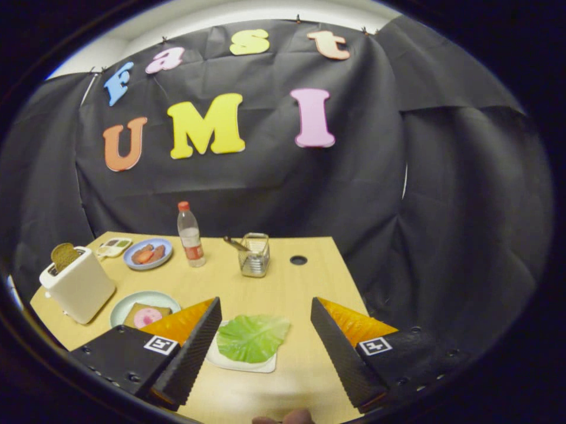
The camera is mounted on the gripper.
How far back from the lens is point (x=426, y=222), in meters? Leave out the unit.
0.575
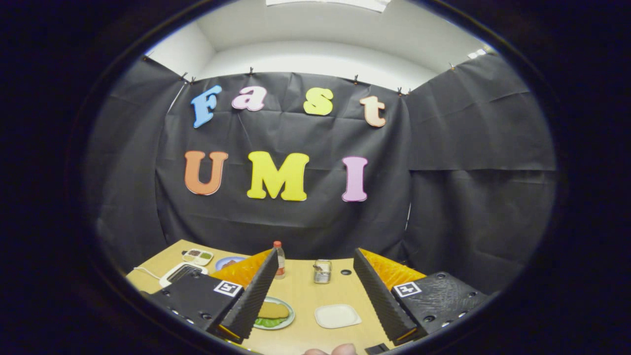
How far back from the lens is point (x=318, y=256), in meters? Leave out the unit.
0.931
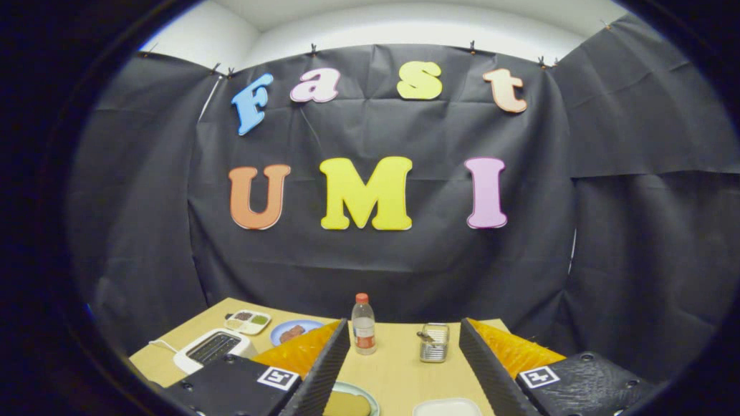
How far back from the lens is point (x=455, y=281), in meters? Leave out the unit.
0.824
